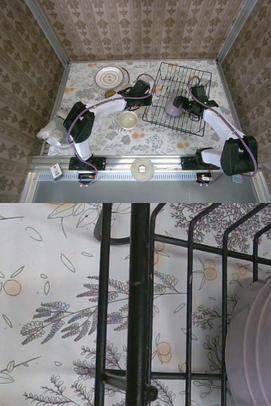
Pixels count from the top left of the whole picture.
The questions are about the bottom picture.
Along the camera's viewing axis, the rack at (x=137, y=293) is 81mm out.
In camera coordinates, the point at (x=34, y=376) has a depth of 179mm.
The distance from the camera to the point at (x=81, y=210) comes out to 208mm.
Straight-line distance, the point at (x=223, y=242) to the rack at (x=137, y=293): 184mm.
